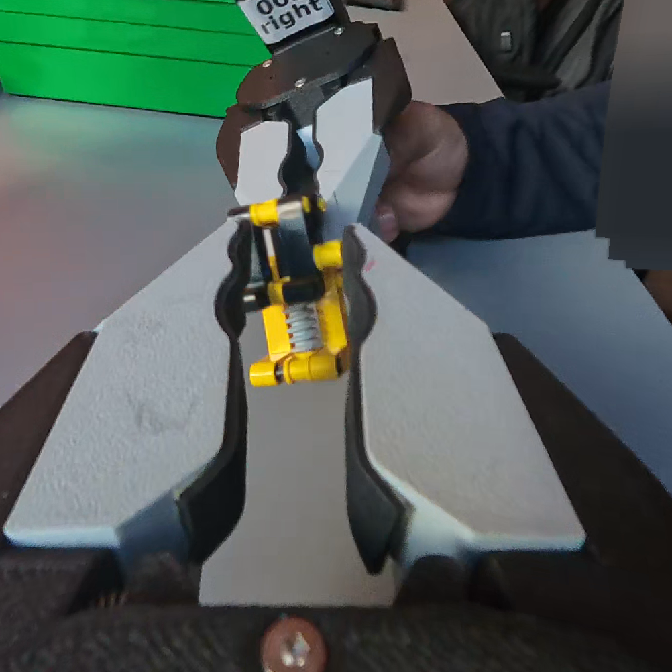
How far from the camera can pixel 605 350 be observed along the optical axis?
0.948ft

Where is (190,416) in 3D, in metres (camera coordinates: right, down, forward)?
(-0.022, 0.011, 0.079)

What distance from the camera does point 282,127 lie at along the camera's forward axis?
0.745 ft

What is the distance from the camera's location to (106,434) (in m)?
0.076

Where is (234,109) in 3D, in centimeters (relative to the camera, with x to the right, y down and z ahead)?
(-5.3, -11.7, 25.7)

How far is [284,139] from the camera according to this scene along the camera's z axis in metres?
0.221

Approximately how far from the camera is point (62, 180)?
366mm

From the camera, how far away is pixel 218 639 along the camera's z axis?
0.177 ft

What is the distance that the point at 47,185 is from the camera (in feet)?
1.176

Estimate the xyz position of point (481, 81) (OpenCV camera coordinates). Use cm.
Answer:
(18.1, -33.1, 66.5)

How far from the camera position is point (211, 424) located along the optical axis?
7.8 centimetres

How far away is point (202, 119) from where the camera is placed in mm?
480
